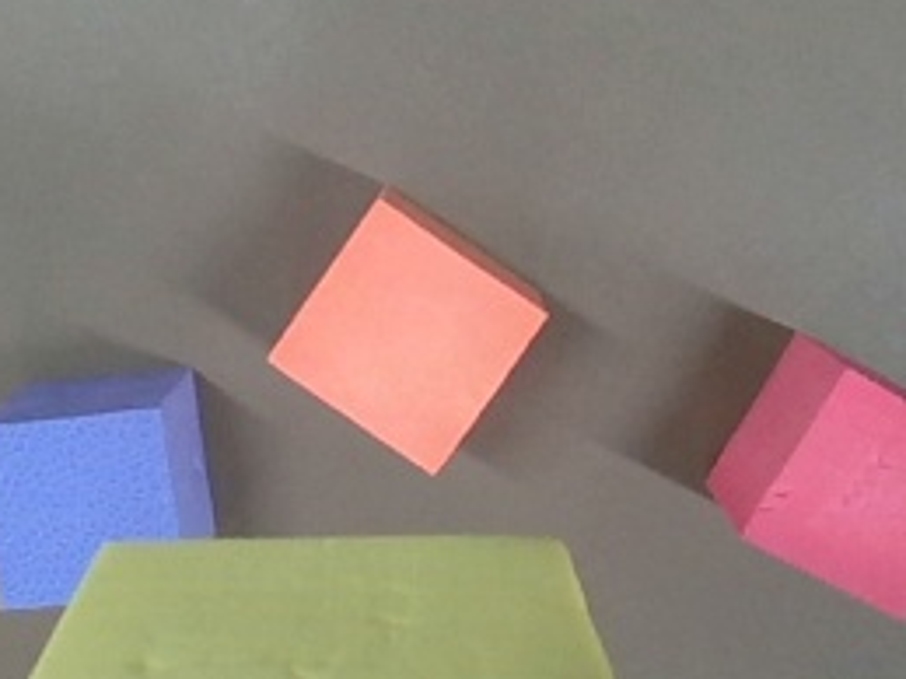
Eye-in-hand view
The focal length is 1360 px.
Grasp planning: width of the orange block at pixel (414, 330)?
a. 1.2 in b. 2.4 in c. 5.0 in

b.

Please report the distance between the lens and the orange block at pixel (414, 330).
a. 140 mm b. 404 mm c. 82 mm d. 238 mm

b.

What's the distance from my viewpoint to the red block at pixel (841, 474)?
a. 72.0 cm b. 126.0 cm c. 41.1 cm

c.

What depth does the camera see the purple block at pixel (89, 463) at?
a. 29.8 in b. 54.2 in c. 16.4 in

c.

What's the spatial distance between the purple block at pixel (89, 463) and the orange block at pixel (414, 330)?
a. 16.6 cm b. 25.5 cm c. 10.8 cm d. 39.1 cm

c.

